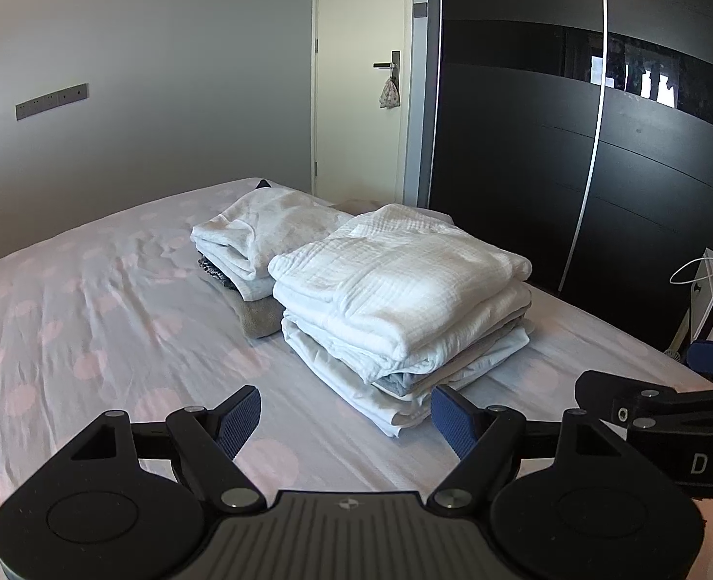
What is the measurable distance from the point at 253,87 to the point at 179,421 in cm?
222.2

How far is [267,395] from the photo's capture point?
16.75 inches

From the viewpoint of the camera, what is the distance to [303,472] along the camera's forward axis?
0.335 meters

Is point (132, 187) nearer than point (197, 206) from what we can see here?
No

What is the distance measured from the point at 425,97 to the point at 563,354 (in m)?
1.448

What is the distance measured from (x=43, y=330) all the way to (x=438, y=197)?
174.0cm

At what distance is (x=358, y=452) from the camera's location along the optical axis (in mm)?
368

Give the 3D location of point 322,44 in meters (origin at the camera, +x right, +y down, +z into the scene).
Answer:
(-0.200, -1.532, 1.870)

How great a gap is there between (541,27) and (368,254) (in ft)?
4.661

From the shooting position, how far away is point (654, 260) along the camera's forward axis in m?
1.049

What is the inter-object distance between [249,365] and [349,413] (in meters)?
0.154

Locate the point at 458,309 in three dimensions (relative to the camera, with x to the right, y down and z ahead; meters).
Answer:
(0.101, 0.019, 0.348)

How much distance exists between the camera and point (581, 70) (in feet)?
3.307

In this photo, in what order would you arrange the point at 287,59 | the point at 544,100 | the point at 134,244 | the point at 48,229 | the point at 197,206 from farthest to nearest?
the point at 287,59 > the point at 48,229 > the point at 544,100 > the point at 197,206 > the point at 134,244

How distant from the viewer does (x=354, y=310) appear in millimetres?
364

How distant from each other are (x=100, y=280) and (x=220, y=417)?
76.1cm

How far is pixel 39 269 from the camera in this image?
0.696 meters

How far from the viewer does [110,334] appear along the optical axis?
1.634 feet

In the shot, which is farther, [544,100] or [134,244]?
[544,100]

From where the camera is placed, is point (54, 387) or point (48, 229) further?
point (48, 229)

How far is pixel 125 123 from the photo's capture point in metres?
1.468

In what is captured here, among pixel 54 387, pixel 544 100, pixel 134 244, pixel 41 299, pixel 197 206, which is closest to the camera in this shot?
pixel 54 387

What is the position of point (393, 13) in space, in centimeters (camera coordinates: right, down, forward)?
(19.8, -141.2, 144.4)
